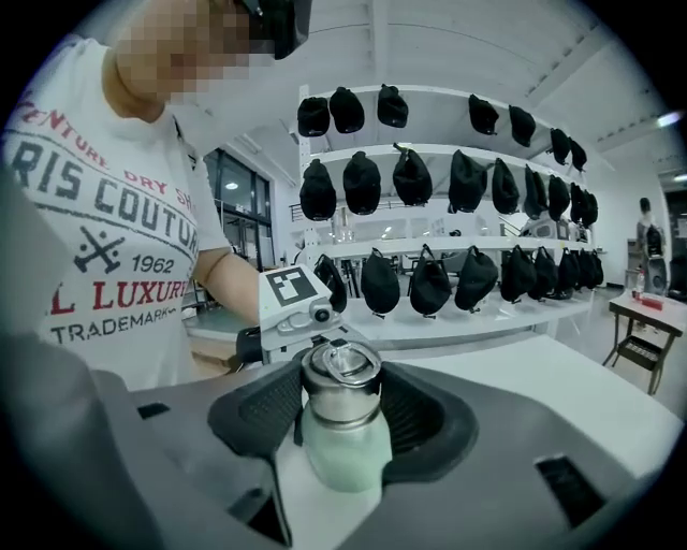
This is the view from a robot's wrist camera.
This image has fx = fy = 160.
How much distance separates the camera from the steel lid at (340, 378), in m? Somewhere near 0.094 m.
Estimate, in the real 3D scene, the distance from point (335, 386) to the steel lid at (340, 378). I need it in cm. ~0.6 cm
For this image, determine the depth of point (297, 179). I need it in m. I'd say 5.343 m.
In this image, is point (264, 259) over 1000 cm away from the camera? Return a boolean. false
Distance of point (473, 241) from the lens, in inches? That's 21.7 in.
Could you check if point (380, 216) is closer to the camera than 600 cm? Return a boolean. true
